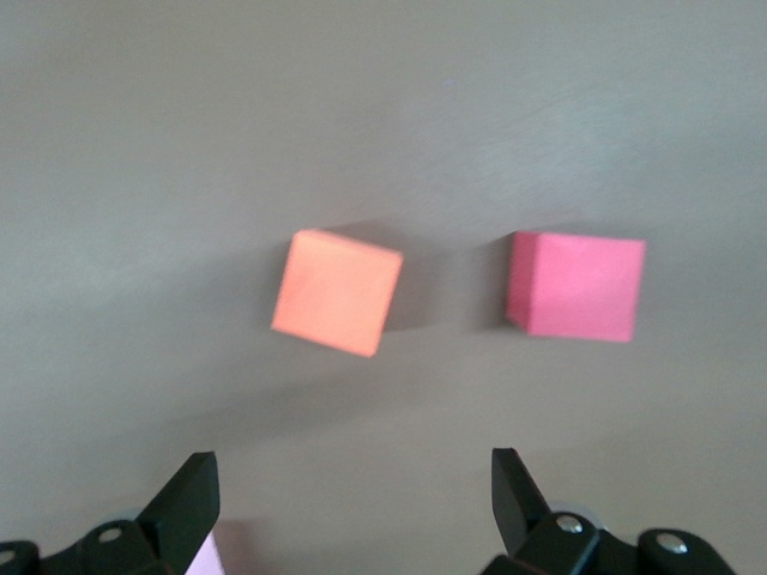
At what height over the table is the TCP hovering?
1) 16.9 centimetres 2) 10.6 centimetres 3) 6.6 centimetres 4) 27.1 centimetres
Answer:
1) 16.9 centimetres
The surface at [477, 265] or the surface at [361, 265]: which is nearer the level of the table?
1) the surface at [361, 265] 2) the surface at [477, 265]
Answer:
2) the surface at [477, 265]
